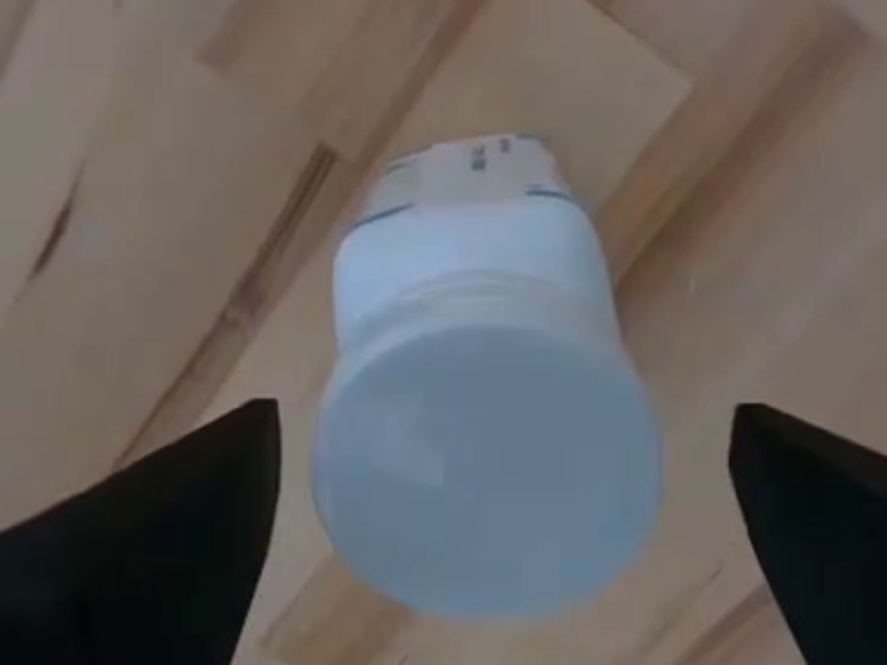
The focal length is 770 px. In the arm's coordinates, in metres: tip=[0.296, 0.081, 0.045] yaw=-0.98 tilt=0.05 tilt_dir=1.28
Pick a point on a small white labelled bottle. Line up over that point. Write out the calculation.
Small white labelled bottle: at (489, 411)
Where the gripper would land: (521, 444)
Error right in the picture: about -0.005 m
Error up in the picture: about 0.016 m
Picture right, in the arm's axes = (cos(yaw), sin(yaw)) = (cos(-0.98), sin(-0.98)) = (0.557, -0.830)
Picture up, in the arm's axes = (-sin(yaw), cos(yaw)) = (0.830, 0.557)
Move = error right * picture right + error up * picture up = -0.005 * (0.557, -0.830) + 0.016 * (0.830, 0.557) = (0.010, 0.013) m
New position = tip + move = (0.296, 0.081) + (0.010, 0.013) = (0.306, 0.094) m
Distance to move = sqrt(0.010^2 + 0.013^2) = 0.016 m
Lined up to begin with (within 0.02 m)? 0.016 < 0.02, so yes
